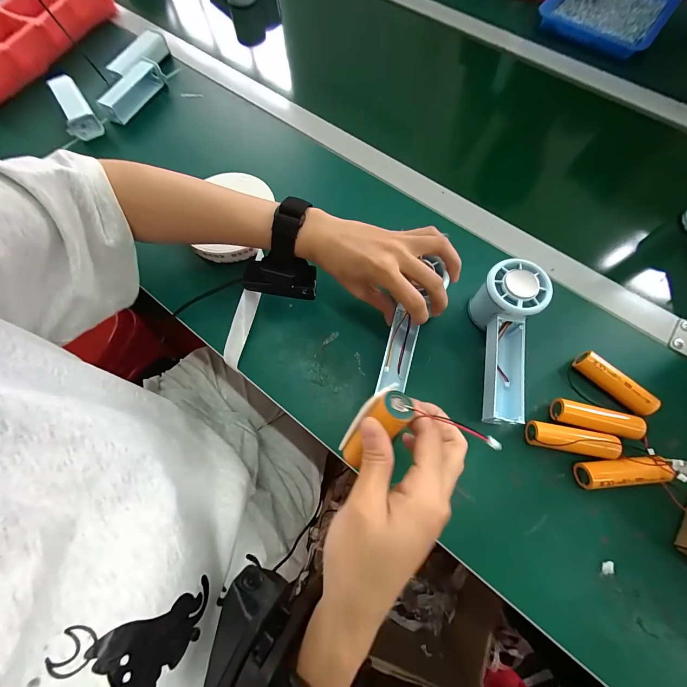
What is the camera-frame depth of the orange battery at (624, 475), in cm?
26.6
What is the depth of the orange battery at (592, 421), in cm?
28.7
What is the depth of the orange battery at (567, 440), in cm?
27.7
